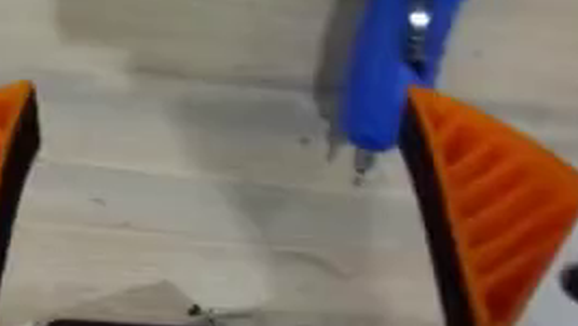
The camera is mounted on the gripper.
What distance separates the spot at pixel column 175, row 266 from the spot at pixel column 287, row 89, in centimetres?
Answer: 12
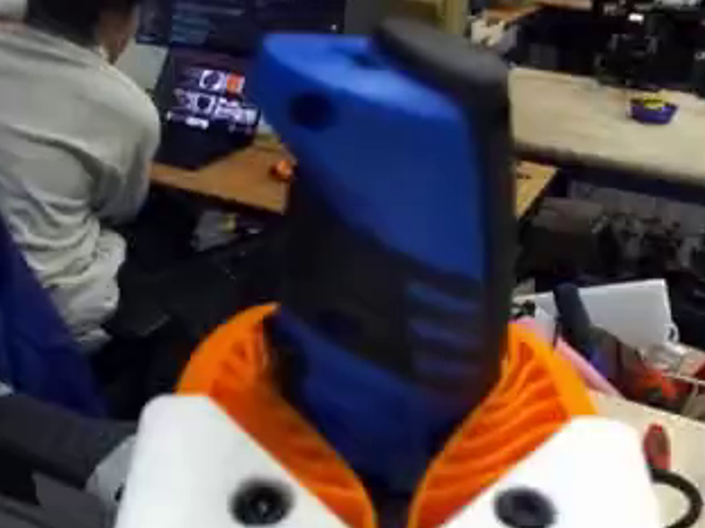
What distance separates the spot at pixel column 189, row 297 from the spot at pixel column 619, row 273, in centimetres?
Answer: 216
